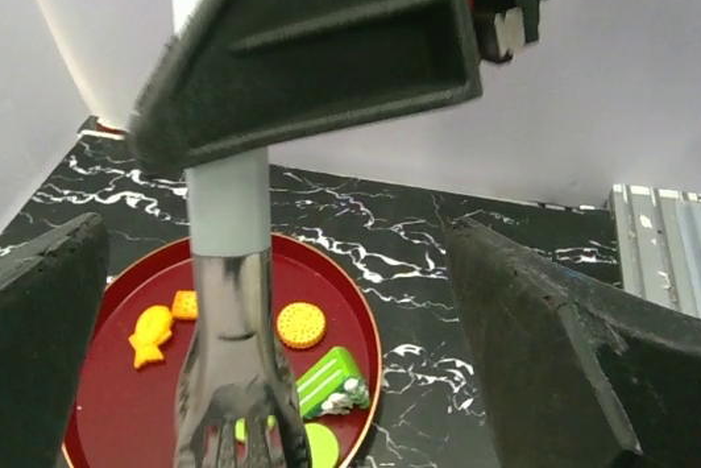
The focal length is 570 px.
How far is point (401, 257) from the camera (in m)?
0.625
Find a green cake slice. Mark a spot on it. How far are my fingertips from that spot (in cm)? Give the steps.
Where the fingertips would meet: at (275, 225), depth ≈ 14.9 cm
Green cake slice: at (331, 388), depth ≈ 48.8 cm
Forward = object depth - fingertip depth = 48.8 - 14.9 = 33.9 cm
Right of the fingertips ≈ 4.2 cm
Down from the fingertips ≈ 18.0 cm
Total distance = √(forward² + right² + down²) = √(33.9² + 4.2² + 18.0²) = 38.6 cm
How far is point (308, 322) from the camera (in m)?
0.563
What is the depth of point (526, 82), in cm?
59.1
